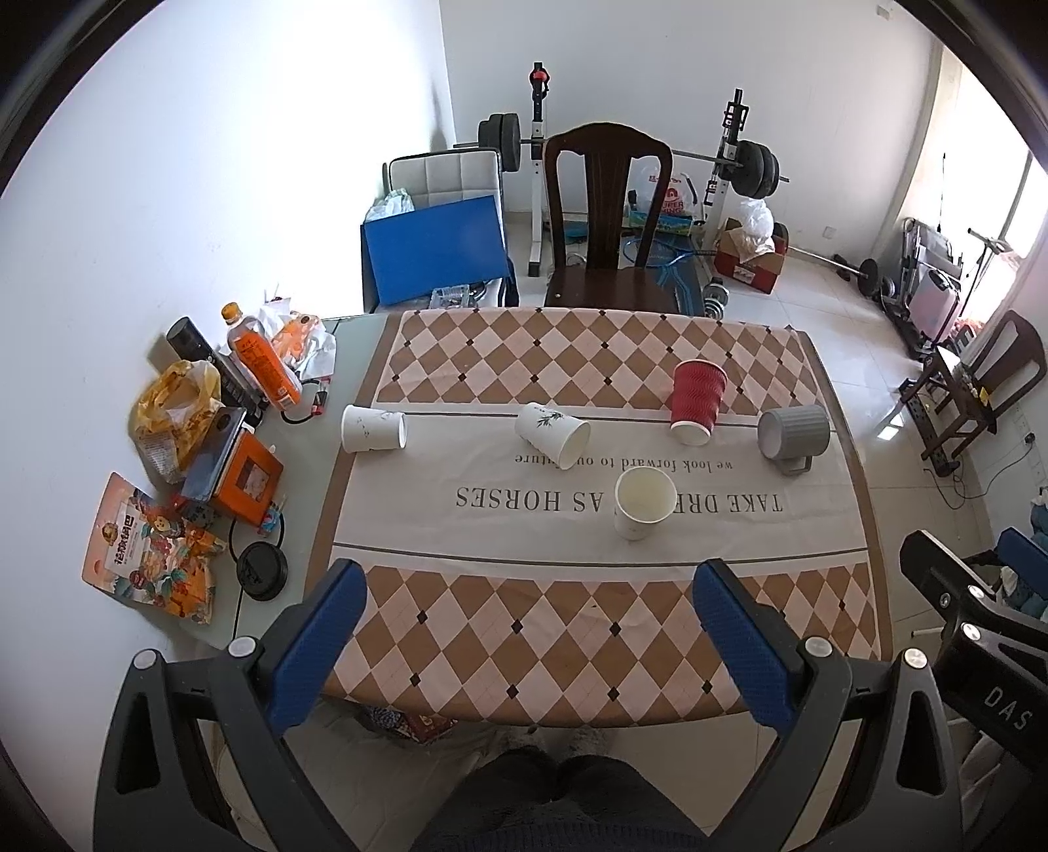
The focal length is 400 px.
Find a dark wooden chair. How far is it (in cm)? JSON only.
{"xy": [608, 222], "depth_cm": 124.9}
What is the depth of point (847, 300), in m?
2.02
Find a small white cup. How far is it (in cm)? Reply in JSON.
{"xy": [371, 428], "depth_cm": 56.8}
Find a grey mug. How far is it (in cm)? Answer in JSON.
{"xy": [793, 432], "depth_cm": 52.0}
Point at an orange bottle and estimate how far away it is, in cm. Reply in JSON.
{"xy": [259, 361], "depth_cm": 55.7}
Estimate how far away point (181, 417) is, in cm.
44.4
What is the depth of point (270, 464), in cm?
56.8
